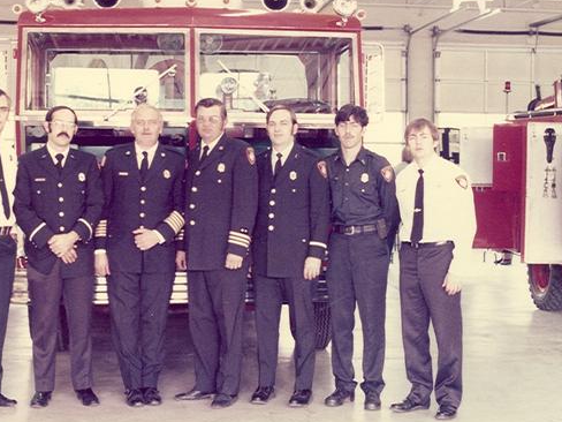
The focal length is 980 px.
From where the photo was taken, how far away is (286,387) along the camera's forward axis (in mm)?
6447

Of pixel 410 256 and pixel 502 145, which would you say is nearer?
pixel 410 256

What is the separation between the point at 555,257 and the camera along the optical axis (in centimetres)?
952

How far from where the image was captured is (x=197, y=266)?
5780 mm

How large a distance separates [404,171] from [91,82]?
2.47 meters

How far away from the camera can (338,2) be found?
22.3 feet

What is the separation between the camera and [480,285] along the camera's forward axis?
42.2ft

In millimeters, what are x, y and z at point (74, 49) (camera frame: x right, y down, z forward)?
(-1476, -1155, 7003)

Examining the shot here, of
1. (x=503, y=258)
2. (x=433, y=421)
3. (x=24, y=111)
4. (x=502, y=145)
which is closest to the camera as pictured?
(x=433, y=421)

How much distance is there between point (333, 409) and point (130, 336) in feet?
4.21

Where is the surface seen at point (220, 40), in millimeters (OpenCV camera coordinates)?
(-422, -1185, 6878)

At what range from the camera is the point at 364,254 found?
5.73 meters

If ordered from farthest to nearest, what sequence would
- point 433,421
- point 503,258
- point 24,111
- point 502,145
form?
point 503,258 > point 502,145 > point 24,111 > point 433,421

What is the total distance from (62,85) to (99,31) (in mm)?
488

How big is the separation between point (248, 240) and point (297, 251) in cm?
30

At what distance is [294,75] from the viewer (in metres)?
7.31

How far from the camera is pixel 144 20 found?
6.81 m

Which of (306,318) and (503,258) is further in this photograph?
(503,258)

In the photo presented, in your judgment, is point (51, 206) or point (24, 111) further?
point (24, 111)

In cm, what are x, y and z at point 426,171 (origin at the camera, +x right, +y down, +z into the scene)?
(83, -23, 567)

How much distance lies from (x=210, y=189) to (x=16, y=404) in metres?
1.73

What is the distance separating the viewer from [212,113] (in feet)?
19.0

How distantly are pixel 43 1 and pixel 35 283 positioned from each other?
2.09 metres
